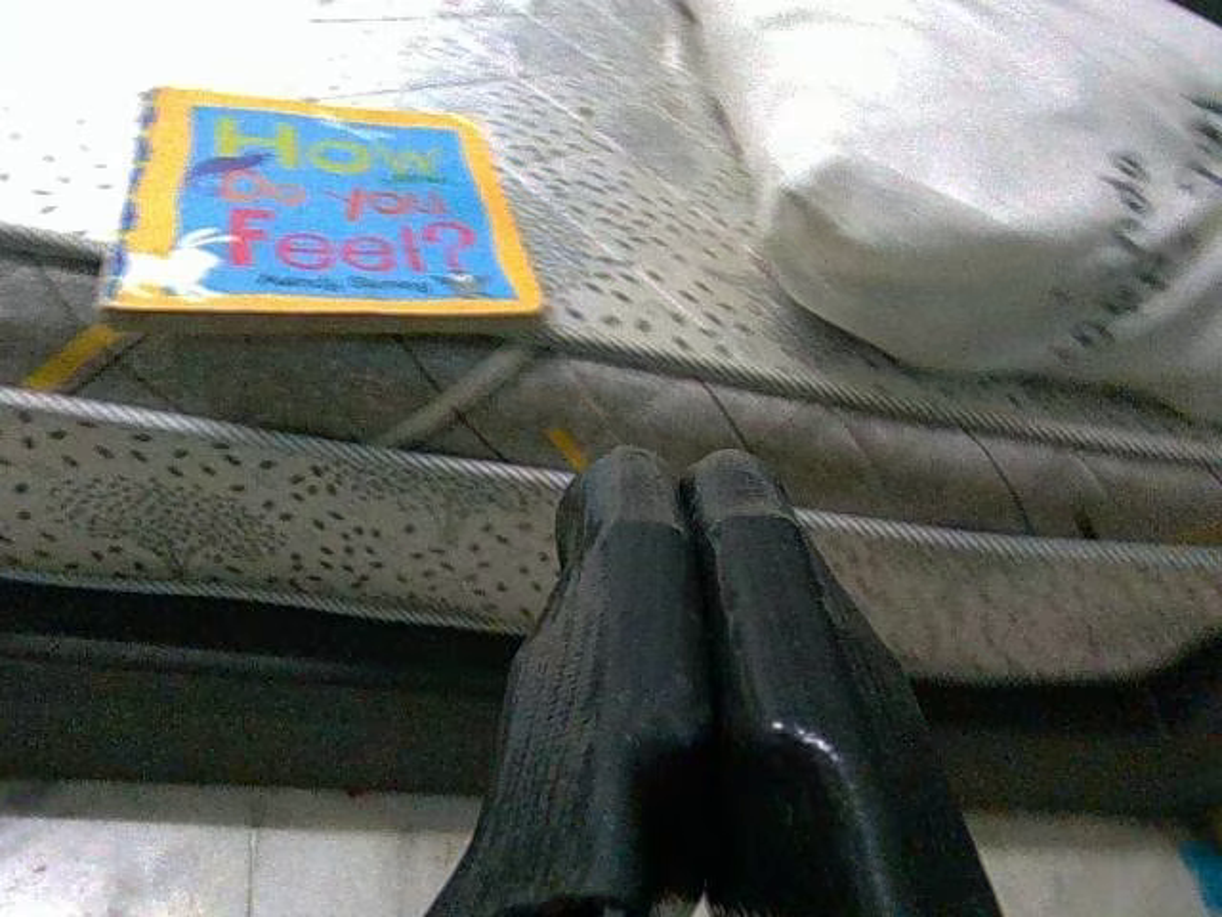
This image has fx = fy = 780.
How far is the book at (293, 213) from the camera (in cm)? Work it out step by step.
True span ≈ 14.1 cm
Opposite edges: (125, 208), (513, 220)
Span in pixels = √((513 − 125)² + (220 − 208)²) = 388 px
Depth = focal length × true span / span in pixels = 780 × 14.1 / 388 = 28.3 cm
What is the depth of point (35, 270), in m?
0.27
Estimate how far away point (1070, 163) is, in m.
0.27
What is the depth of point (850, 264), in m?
0.30
